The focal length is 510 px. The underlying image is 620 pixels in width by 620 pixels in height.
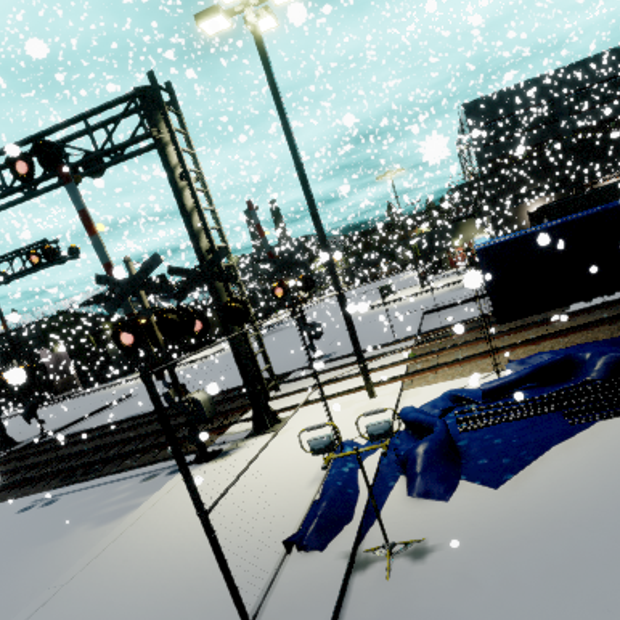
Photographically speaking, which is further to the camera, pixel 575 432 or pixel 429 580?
pixel 575 432

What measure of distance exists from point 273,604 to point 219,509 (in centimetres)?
374

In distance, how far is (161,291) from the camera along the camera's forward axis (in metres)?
12.5

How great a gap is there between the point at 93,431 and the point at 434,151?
25150mm

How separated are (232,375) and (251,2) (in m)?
20.6

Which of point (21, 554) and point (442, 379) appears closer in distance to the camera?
point (21, 554)

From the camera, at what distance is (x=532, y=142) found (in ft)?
161

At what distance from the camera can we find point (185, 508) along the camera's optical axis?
389 inches

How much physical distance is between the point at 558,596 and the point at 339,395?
10.5m

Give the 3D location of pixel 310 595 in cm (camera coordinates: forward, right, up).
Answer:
(558, 1, -329)

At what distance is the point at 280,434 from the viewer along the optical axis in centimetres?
1289

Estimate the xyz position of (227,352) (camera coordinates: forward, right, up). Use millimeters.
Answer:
(47308, -7234, -4130)

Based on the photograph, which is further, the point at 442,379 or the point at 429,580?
the point at 442,379

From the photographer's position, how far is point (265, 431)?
44.2 feet

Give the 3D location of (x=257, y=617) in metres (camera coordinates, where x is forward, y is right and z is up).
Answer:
(5.52, -0.58, -3.49)

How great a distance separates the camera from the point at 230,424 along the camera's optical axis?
15.6 metres

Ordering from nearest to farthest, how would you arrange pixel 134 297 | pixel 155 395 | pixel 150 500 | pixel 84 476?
pixel 155 395 < pixel 150 500 < pixel 84 476 < pixel 134 297

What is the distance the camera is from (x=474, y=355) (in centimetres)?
1371

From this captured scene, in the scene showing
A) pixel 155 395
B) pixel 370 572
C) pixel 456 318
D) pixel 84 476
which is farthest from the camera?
pixel 456 318

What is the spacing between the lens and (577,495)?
19.3ft

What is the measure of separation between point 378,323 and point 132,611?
78.7 feet

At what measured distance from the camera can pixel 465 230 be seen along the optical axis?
5914 centimetres

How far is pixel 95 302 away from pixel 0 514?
45.1 meters
